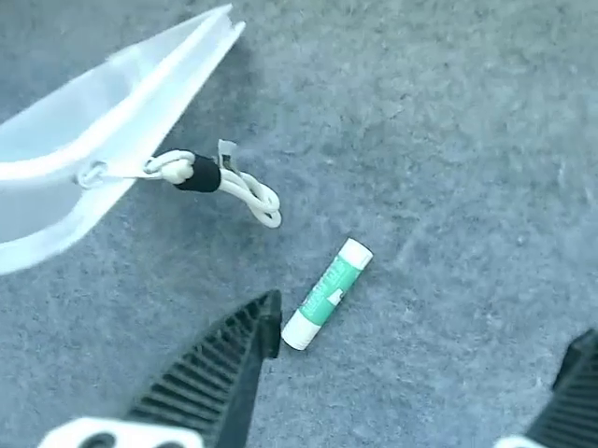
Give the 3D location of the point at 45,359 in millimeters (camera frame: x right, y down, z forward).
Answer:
(-224, 115, 358)

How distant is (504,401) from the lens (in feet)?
0.837

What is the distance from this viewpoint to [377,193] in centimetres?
28.2

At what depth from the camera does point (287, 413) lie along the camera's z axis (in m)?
0.294

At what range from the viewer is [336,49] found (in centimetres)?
29.5

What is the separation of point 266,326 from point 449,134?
203 millimetres

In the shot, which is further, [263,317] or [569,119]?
[569,119]

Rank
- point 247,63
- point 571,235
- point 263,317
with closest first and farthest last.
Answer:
1. point 263,317
2. point 571,235
3. point 247,63

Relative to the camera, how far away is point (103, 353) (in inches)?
13.40

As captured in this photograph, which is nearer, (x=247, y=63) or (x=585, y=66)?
(x=585, y=66)

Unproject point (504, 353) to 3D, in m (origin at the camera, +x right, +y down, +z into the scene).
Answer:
(0.118, 0.078, 0.255)

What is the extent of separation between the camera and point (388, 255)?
0.912 feet

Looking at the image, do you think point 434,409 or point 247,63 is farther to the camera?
point 247,63

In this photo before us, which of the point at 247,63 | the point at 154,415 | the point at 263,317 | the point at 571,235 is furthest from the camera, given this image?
the point at 247,63

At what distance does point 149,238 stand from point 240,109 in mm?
123

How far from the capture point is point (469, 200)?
0.869 ft

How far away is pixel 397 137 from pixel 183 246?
17.7 cm

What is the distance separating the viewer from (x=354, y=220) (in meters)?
0.285

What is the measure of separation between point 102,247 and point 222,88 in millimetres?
162

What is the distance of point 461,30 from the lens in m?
0.273

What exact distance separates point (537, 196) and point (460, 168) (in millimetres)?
48

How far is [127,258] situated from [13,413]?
184 millimetres

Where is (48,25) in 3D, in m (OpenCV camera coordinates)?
(-0.229, -0.175, 0.369)
